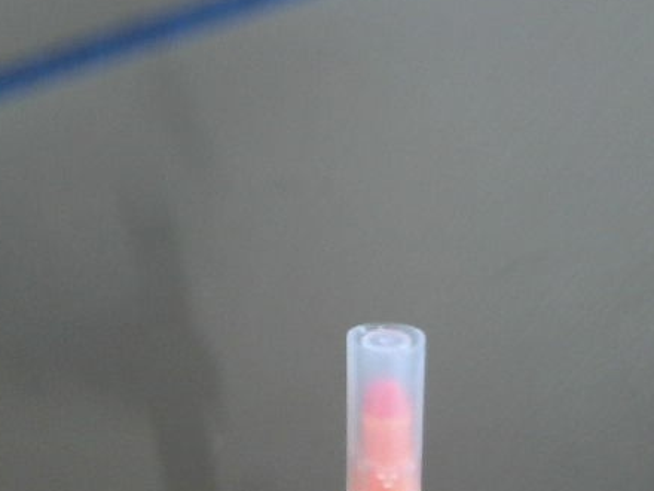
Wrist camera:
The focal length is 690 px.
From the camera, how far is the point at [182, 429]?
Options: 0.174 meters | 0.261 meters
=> 0.261 meters
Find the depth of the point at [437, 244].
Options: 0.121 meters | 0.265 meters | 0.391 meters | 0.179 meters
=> 0.265 meters
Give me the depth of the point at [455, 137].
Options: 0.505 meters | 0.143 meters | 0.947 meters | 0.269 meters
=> 0.269 meters
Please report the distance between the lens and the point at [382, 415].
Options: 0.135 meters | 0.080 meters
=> 0.135 meters
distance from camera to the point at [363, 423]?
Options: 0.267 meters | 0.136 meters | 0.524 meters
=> 0.136 meters
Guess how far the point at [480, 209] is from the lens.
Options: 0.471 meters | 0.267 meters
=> 0.267 meters
